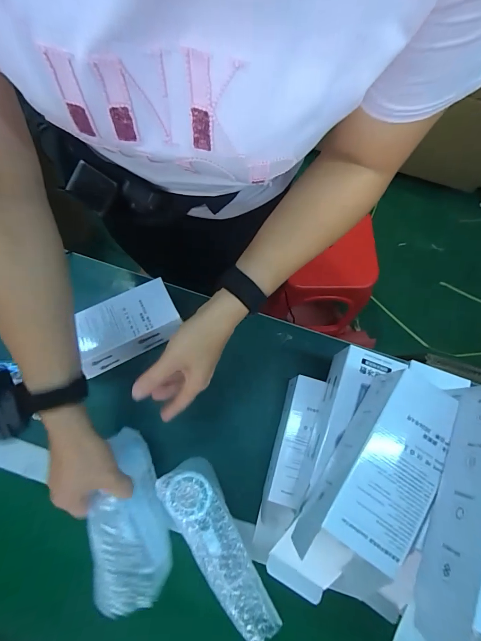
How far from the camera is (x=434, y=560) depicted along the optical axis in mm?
249

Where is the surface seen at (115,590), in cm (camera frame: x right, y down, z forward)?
(-14.6, 31.7, 38.4)

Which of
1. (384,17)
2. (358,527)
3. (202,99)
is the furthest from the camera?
(358,527)

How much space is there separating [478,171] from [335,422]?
1.350 metres

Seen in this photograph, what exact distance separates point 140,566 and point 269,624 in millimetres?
159

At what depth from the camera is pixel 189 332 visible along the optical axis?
349 mm

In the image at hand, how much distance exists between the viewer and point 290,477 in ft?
1.343

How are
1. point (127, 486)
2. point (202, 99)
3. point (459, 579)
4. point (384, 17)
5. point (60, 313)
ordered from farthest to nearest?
point (127, 486) > point (60, 313) > point (459, 579) > point (202, 99) > point (384, 17)

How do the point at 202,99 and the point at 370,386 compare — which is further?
the point at 370,386

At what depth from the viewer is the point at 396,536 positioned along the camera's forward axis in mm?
270

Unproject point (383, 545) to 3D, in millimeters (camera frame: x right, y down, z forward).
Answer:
(117, 184, 268)

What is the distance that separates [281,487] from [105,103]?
1.372 feet

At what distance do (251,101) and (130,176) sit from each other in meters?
0.242

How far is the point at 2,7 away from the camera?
0.157 metres

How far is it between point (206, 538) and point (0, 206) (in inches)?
15.93

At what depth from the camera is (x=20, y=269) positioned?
0.989 feet

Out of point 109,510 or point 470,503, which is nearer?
point 470,503

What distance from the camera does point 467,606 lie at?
20.7 centimetres

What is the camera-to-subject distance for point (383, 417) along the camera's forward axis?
301 mm

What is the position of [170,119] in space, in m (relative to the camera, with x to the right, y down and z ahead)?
(-0.044, -0.127, 0.206)

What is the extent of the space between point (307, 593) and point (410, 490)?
0.171 meters

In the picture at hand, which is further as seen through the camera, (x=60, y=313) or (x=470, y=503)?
(x=60, y=313)

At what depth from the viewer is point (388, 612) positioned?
1.116ft
